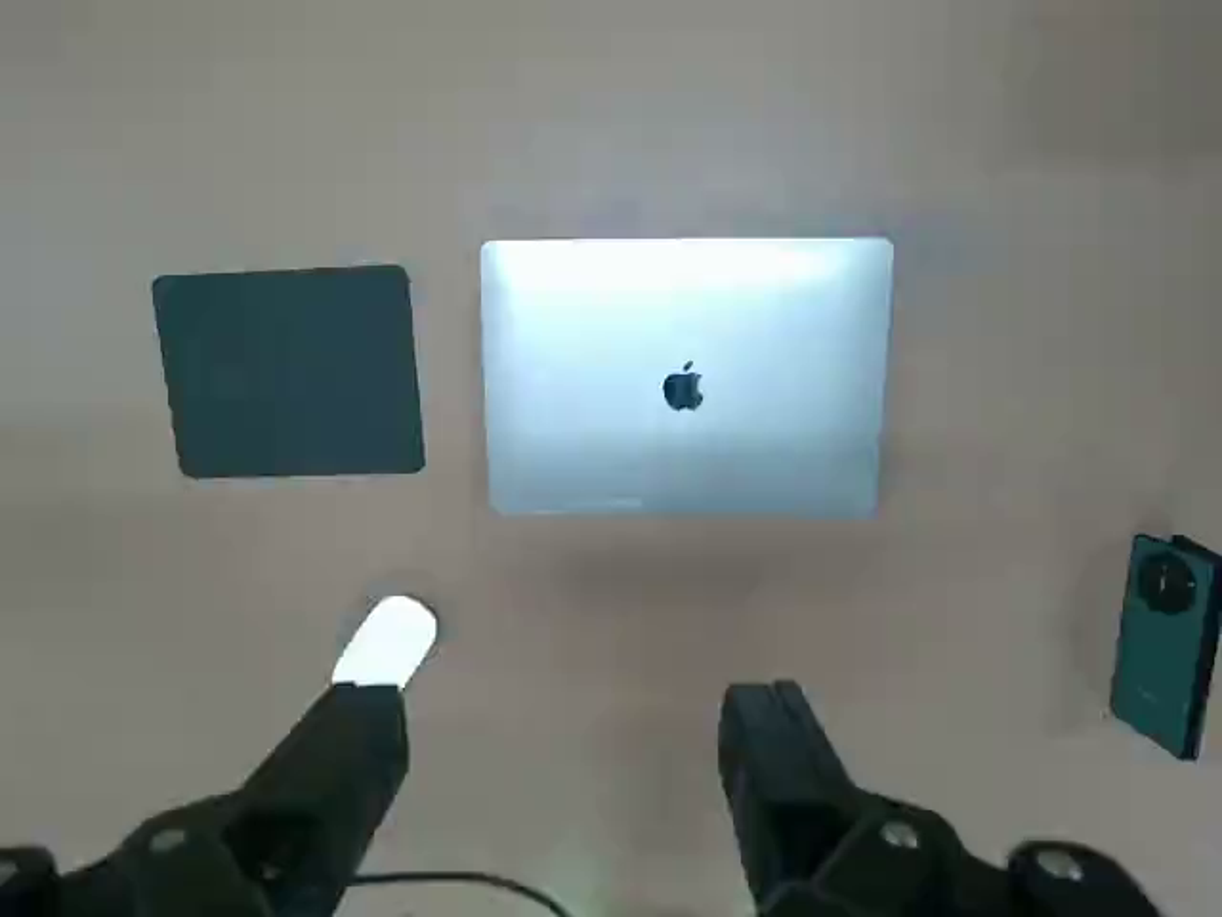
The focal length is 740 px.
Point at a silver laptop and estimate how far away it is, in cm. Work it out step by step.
Pixel: (669, 373)
Edge pixels: (485, 379), (884, 379)
Span in the image = 884 - 485 = 399 px
Real span ≈ 30.5 cm
Depth = focal length * real span / span in the image = 740 * 30.5 / 399 = 56.6 cm
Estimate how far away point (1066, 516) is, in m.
0.582
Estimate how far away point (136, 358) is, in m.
0.590
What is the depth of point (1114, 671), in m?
0.607
